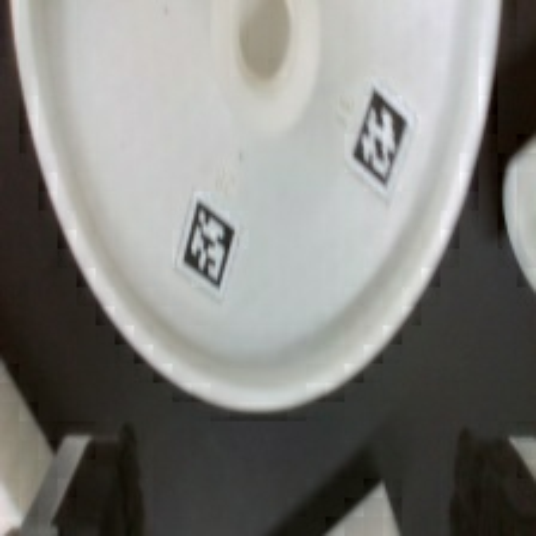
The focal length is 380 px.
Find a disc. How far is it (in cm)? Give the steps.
Position in the image: (257, 195)
Endpoints: (56, 205), (460, 205)
Apparent size = 460 - 56 = 404 px
Real size ≈ 18.4 cm
Distance from the camera = focal length * real size / apparent size = 380 * 18.4 / 404 = 17.3 cm
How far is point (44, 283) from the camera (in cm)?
19.0
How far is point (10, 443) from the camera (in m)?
0.19
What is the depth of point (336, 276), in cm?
19.6
